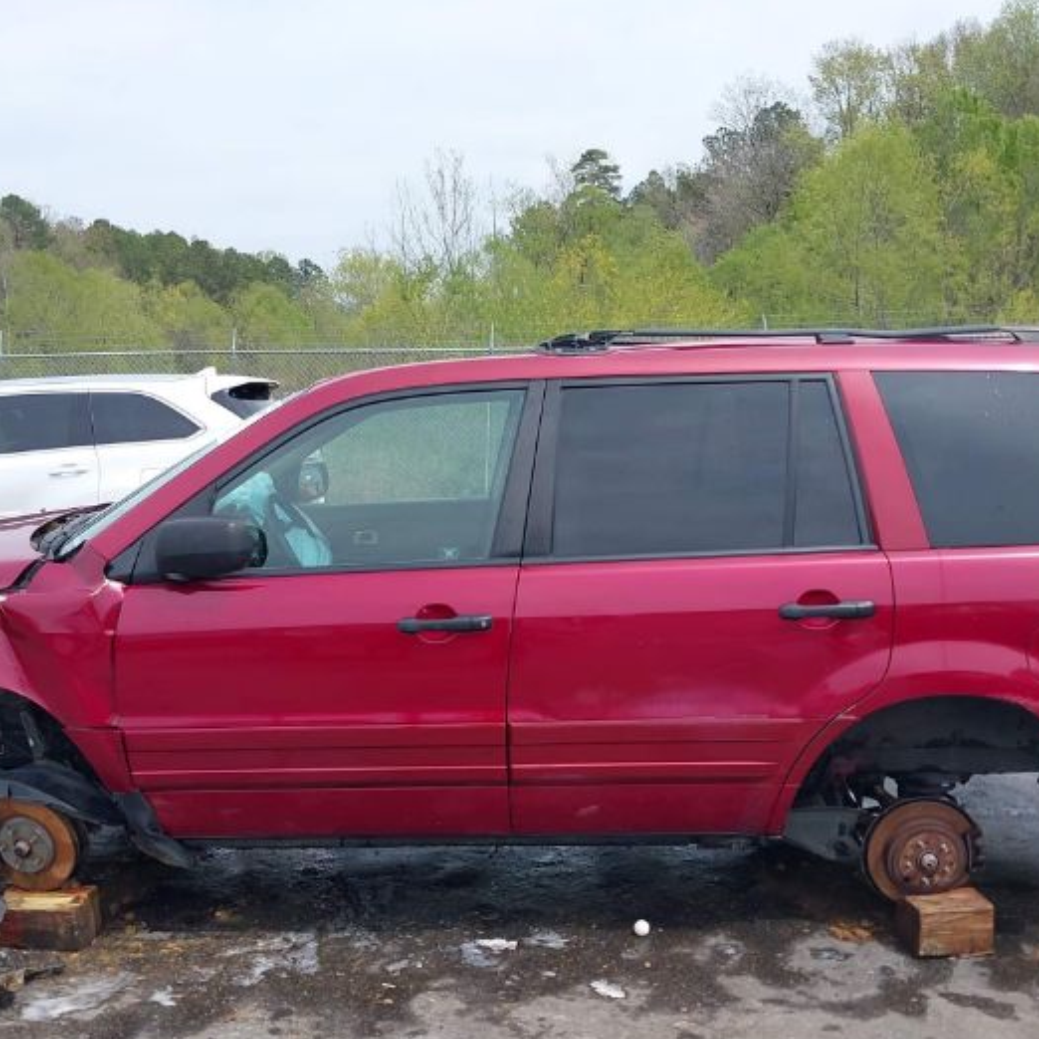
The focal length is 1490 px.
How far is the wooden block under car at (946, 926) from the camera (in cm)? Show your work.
Edge pixels: (898, 922), (995, 922)
Actual size ≈ 29.0 cm
Apparent size = 995 − 898 = 97 px
Distance from the camera = focal length × actual size / apparent size = 1490 × 29.0 / 97 = 445.5 cm
